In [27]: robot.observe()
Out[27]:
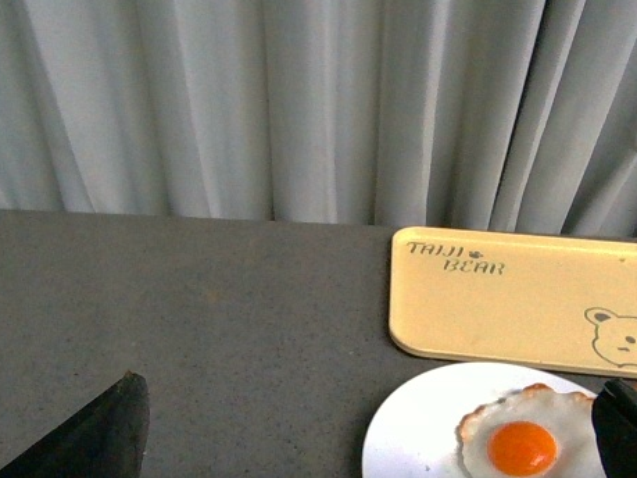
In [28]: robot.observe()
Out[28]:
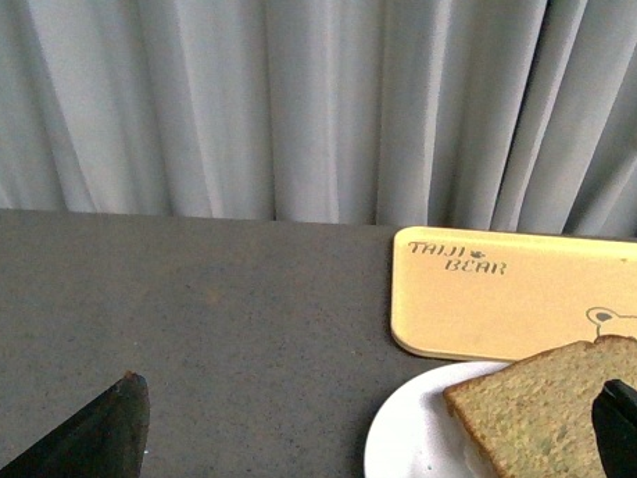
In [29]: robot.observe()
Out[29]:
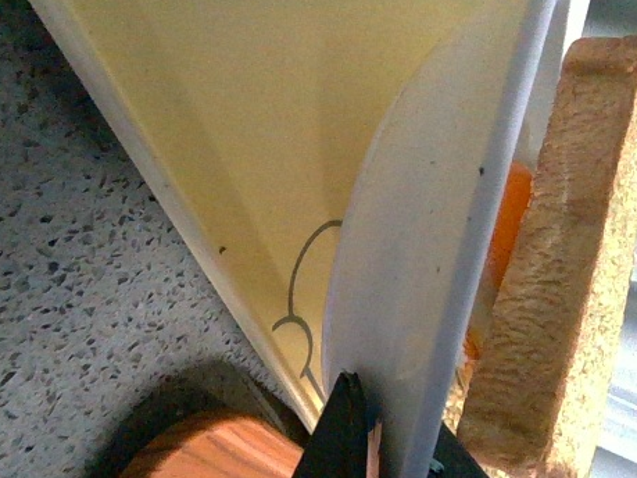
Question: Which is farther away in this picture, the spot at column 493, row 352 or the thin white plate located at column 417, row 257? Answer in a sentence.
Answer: That's the spot at column 493, row 352.

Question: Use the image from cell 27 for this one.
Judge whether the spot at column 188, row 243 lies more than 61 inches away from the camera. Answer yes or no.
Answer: no

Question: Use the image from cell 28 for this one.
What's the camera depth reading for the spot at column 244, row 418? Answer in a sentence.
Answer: I'd say 16 inches.

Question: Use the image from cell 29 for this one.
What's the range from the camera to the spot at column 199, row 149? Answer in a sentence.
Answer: The camera is 5 inches from the spot at column 199, row 149.

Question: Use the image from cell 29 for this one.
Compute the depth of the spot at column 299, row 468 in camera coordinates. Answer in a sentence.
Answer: That's 3 inches.

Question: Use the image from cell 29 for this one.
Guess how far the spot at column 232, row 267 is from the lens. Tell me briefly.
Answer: 6 inches, roughly.

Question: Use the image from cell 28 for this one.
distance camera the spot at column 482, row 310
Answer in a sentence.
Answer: The spot at column 482, row 310 sits about 21 inches away.

